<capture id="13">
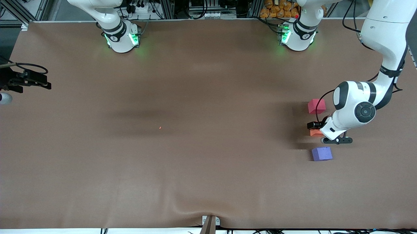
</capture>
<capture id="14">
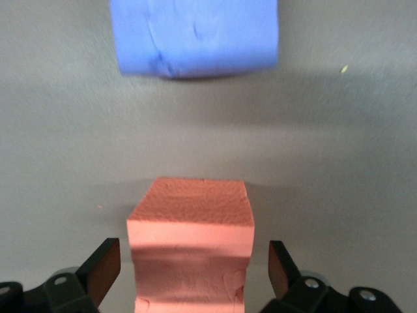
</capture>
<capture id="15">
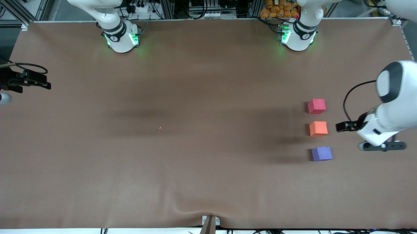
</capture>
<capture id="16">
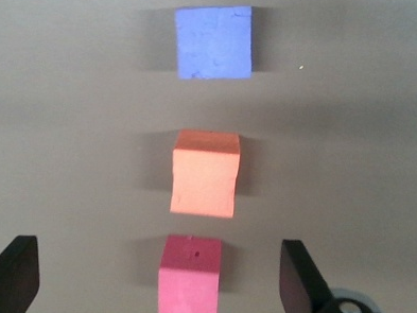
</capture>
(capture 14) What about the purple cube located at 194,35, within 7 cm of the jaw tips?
No.
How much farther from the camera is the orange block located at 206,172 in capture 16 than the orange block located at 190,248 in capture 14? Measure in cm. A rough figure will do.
25 cm.
